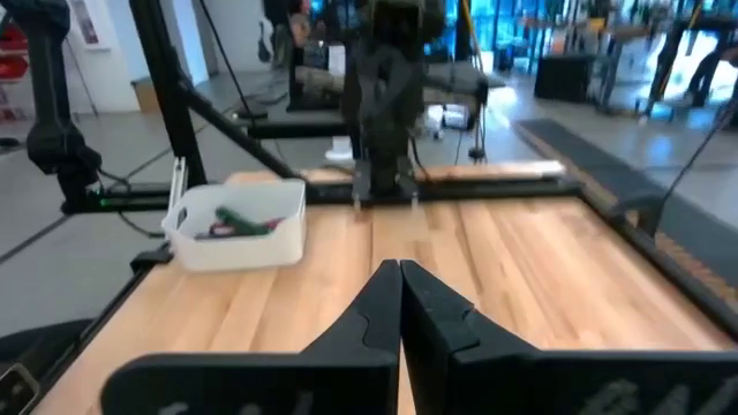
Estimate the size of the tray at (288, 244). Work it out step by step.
Actual span ≈ 19.1 cm
Edge pixels: (164, 231), (305, 222)
Span in pixels = √((305 - 164)² + (231 - 222)²) = 141 px
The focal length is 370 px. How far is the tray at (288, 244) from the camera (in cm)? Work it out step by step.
Depth = focal length × actual span / span in pixels = 370 × 19.1 / 141 = 50.1 cm
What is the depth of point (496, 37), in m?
4.726
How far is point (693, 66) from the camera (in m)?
3.634
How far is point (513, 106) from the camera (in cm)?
433.7
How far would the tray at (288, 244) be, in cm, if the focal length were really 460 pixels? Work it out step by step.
Depth = focal length × actual span / span in pixels = 460 × 19.1 / 141 = 62.3 cm
